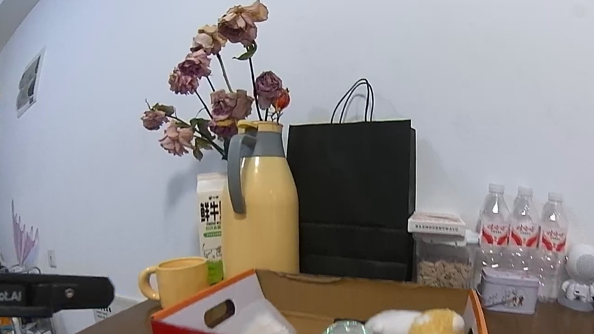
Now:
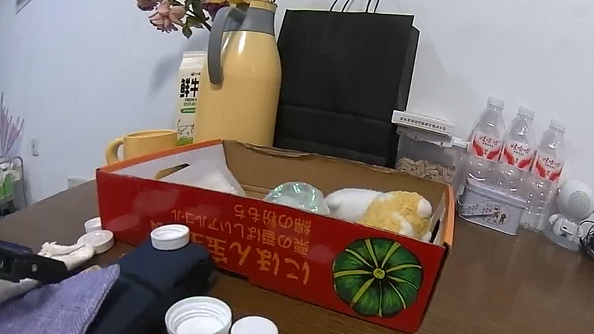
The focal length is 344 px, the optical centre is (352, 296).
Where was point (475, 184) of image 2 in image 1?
[491, 274]
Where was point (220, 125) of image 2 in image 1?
[249, 252]
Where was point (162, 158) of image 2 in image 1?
[206, 298]
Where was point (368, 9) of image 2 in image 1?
[366, 117]
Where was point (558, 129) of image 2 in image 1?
[556, 200]
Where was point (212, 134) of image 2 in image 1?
[243, 262]
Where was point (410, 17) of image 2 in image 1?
[408, 121]
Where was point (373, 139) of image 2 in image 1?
[391, 247]
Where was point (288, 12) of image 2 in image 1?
[292, 127]
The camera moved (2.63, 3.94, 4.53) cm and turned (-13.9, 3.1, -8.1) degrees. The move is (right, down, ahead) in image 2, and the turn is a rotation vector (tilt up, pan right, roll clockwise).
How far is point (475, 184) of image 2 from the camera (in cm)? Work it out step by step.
Match in image 1: (491, 274)
Lens distortion: too large to triangulate
Depth ≈ 51.2 cm
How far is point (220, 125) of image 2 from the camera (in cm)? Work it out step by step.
Match in image 1: (249, 252)
Lens distortion: too large to triangulate
Depth ≈ 44.3 cm
